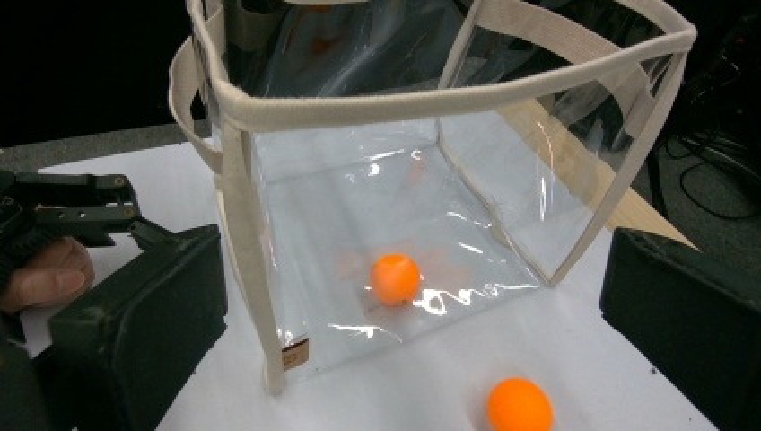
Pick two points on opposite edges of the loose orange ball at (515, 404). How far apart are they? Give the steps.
Real size ≈ 3.9 cm
Edges: (487, 404), (550, 404)
Size in pixels = 550 − 487 = 63 px
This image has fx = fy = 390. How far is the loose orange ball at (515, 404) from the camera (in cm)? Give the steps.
Distance = focal length × real size / size in pixels = 390 × 3.9 / 63 = 24.1 cm
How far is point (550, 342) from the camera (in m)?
0.307
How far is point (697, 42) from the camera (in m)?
1.304
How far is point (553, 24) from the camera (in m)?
0.297
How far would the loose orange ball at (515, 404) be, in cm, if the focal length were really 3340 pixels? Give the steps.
Distance = focal length × real size / size in pixels = 3340 × 3.9 / 63 = 206.8 cm
